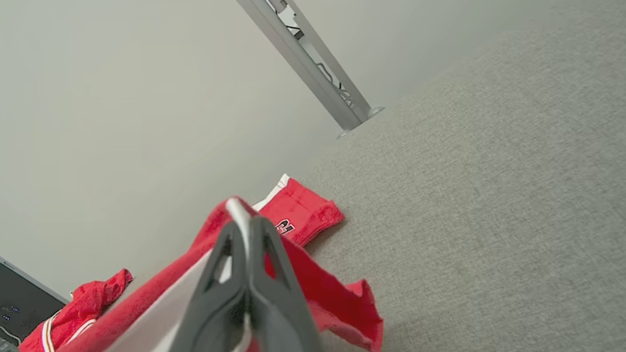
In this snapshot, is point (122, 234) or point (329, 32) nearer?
point (329, 32)

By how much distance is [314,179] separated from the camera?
450 millimetres

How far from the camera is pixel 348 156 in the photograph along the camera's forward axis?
0.44 meters

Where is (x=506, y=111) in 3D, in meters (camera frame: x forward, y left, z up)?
(0.335, -0.147, 0.049)

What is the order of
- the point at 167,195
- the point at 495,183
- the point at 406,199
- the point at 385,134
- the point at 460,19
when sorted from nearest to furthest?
the point at 495,183
the point at 406,199
the point at 385,134
the point at 460,19
the point at 167,195

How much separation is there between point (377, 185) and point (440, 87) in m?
0.14

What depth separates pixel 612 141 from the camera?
25.4 centimetres

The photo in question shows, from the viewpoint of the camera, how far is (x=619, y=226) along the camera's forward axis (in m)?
0.21

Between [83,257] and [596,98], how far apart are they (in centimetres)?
109.2

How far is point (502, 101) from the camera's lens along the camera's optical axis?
34.7 centimetres

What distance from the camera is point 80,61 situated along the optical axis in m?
0.71

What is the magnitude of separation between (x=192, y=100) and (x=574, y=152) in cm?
64.8

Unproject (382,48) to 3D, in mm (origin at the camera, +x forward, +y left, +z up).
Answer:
(733, -117, 223)

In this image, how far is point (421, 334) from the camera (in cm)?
22.8

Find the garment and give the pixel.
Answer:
(315, 292)

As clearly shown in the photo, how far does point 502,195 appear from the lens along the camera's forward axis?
27.2 cm

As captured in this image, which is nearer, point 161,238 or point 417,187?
point 417,187

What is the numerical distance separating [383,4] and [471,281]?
57.2 centimetres
